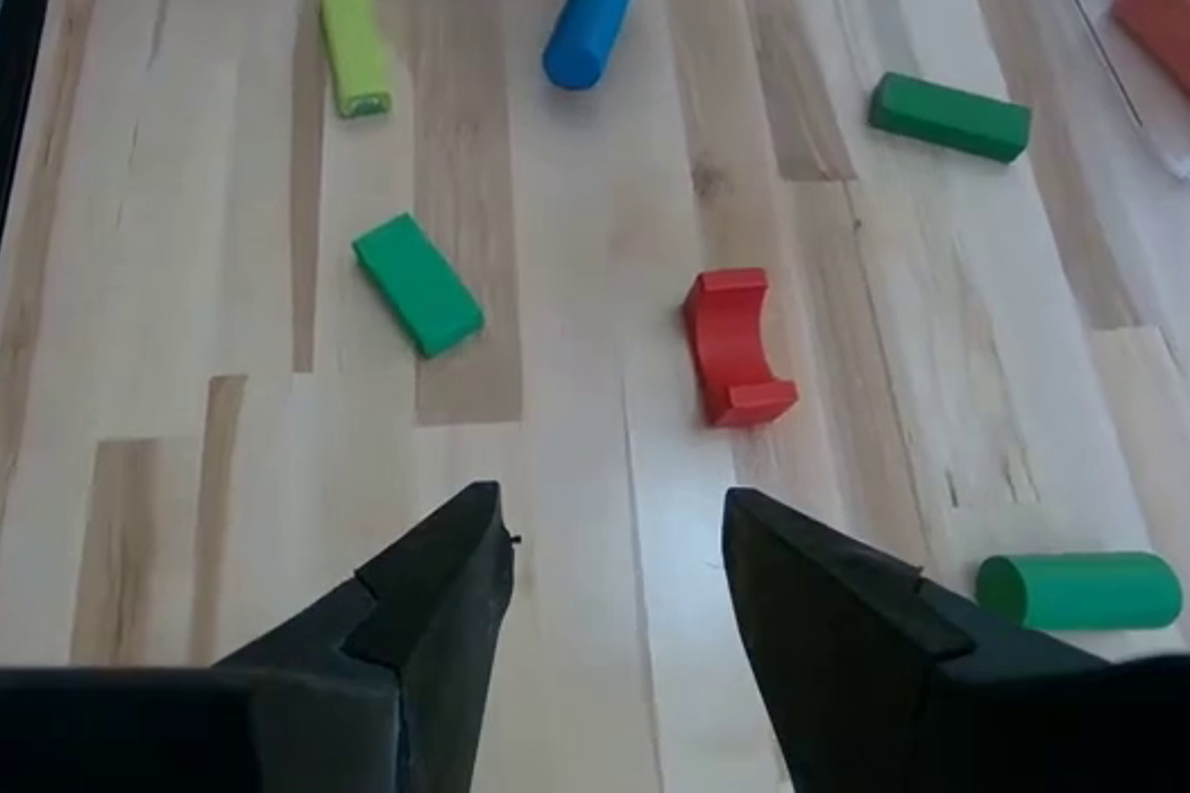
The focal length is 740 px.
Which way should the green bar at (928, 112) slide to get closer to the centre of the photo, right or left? Left.
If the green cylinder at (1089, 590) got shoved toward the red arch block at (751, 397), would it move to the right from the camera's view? No.
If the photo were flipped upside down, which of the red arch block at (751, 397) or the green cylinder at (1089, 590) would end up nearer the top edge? The green cylinder.
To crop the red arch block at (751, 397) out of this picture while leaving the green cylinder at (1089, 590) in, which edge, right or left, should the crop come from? Left.
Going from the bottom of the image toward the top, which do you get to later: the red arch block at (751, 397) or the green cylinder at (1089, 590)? The red arch block.
